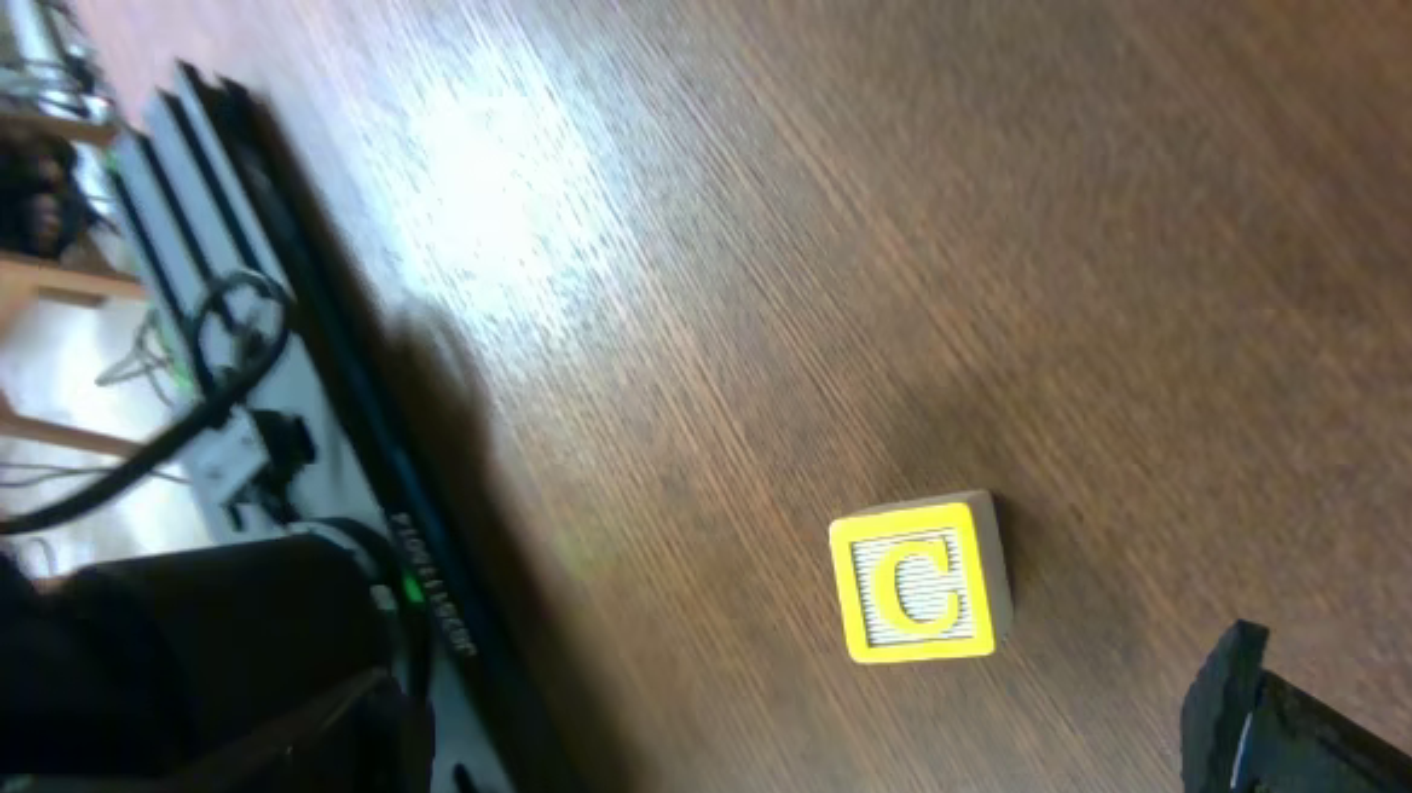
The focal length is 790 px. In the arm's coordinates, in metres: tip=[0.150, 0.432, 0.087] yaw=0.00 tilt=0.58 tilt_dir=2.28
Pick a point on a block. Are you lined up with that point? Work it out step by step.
Block: pixel (915, 547)
Where the gripper would land: (902, 607)
Error right in the picture ≈ 0.002 m
Error up in the picture ≈ 0.012 m
Picture right, in the arm's axes = (cos(yaw), sin(yaw)) = (cos(0.00), sin(0.00)) = (1.000, 0.000)
Picture up, in the arm's axes = (-sin(yaw), cos(yaw)) = (0.000, 1.000)
Move = error right × picture right + error up × picture up = 0.002 × (1.000, 0.000) + 0.012 × (0.000, 1.000) = (0.002, 0.012) m
New position = tip + move = (0.150, 0.432) + (0.002, 0.012) = (0.152, 0.444) m
Distance to move = √(0.002² + 0.012²) = 0.012 m
Lined up (within 0.02 m)? 0.012 < 0.02, so yes
